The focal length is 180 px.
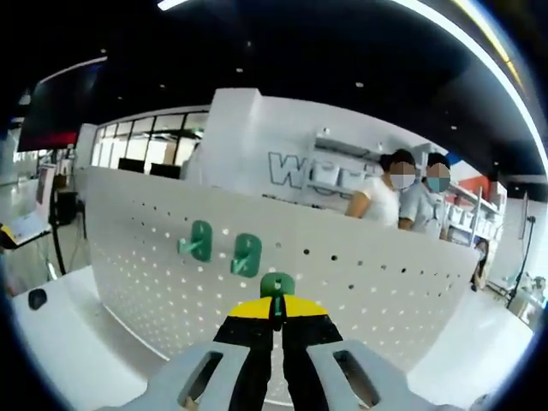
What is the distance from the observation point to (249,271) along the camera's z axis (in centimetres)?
16.9

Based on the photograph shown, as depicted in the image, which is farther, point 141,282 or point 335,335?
point 141,282

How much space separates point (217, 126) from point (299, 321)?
290.4cm

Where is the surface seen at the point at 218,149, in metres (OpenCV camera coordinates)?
(-0.879, -0.944, 2.508)

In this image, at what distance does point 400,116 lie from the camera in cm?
201.4

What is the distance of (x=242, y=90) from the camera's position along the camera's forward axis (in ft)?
7.683

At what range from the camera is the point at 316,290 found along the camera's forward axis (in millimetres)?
160

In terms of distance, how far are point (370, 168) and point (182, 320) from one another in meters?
2.797

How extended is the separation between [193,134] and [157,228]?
378.7 cm

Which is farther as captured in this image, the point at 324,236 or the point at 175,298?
the point at 175,298

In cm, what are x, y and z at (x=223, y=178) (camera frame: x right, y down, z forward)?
(-80.3, -50.0, 257.0)

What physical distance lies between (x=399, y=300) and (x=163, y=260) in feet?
0.919

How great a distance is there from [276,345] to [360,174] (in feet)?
6.858

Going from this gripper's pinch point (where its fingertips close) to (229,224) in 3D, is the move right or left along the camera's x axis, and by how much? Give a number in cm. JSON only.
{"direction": "left", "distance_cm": 5.6}

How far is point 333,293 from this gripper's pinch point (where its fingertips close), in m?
0.057

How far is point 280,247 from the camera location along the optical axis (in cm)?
16.2

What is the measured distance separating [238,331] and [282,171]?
2671 millimetres

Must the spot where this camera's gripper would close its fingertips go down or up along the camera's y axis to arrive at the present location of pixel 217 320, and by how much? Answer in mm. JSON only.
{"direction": "down", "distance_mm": 78}

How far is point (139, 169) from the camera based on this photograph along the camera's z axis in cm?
227.8

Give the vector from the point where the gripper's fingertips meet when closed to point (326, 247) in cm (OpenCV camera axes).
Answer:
(3.2, -2.4, 2.7)

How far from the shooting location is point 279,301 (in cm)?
11.2

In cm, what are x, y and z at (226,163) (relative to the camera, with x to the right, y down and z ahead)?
(-75.0, -71.2, 253.5)

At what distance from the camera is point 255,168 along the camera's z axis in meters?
2.702

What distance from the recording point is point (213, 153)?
252.1 cm

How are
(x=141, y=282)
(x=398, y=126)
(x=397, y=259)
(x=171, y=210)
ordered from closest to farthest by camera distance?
(x=397, y=259), (x=171, y=210), (x=141, y=282), (x=398, y=126)

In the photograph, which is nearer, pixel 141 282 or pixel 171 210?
pixel 171 210

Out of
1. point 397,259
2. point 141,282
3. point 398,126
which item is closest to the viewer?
point 397,259
